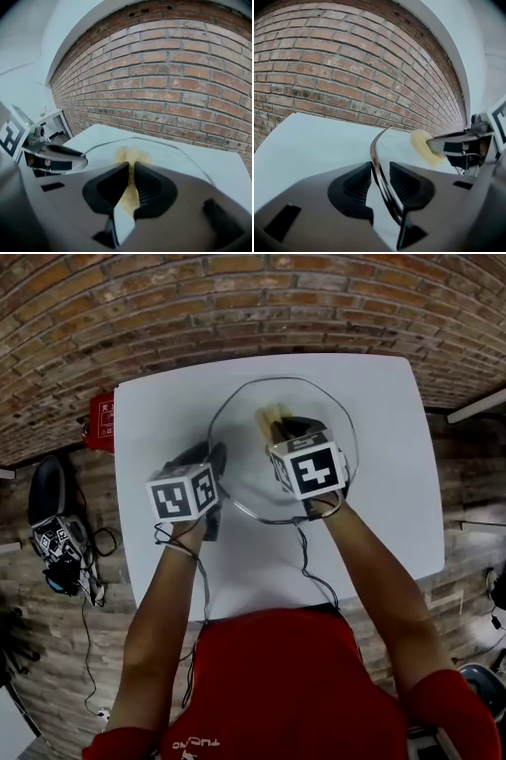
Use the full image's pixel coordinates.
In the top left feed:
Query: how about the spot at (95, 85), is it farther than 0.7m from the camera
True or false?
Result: false
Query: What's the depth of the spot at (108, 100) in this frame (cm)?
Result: 49.1cm
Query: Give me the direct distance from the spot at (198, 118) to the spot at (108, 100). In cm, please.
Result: 52.7cm
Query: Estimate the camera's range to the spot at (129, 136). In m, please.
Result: 0.330m
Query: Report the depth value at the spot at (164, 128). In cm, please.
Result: 37.1cm
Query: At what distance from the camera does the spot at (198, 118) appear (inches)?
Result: 10.0in
